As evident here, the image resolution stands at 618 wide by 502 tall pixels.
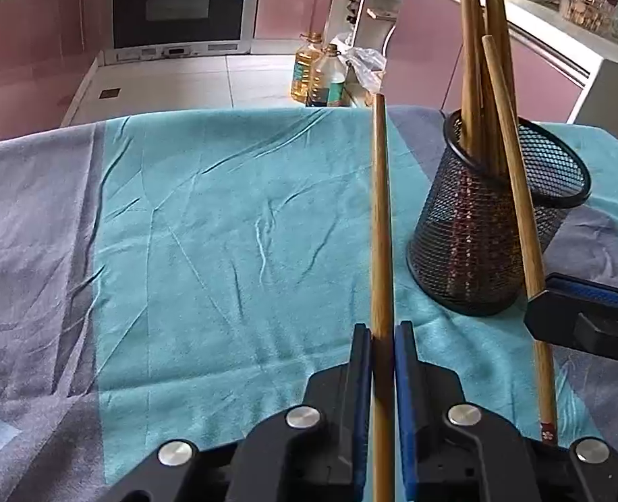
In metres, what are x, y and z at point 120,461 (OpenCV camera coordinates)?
(-0.088, 0.093, 0.156)

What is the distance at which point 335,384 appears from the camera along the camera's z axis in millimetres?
94

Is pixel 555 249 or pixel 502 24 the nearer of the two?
pixel 502 24

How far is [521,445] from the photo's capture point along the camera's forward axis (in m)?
0.06

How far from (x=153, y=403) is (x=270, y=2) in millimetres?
2283

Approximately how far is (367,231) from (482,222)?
92mm

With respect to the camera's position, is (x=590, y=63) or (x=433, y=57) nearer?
(x=590, y=63)

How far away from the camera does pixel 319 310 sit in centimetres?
22.7

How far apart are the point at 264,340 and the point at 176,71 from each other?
211.4 cm

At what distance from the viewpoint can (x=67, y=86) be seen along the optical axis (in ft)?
4.81

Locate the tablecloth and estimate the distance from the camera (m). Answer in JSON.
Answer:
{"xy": [214, 226], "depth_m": 0.261}

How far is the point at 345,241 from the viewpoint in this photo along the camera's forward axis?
10.43 inches

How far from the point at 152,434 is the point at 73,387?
0.05 metres

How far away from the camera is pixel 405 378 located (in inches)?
3.57

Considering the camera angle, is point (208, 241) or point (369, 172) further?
point (369, 172)

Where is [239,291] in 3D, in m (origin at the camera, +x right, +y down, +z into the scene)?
(-0.039, 0.023, 0.230)

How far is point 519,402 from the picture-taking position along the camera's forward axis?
0.19m

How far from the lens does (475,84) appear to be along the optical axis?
0.20 meters
